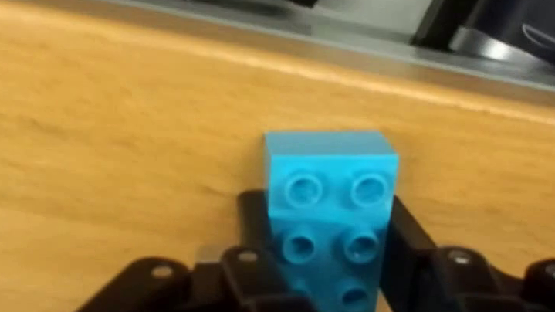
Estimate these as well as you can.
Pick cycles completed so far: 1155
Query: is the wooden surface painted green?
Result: No, it's a light brown wood colour.
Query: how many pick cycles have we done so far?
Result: 1155 pick cycles
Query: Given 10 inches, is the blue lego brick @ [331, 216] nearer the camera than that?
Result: yes
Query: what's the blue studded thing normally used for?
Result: It's a toy brick for snapping together with others to build things.
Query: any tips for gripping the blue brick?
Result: Grip it squarely on two opposite flat sides so it doesn't twist or slip.
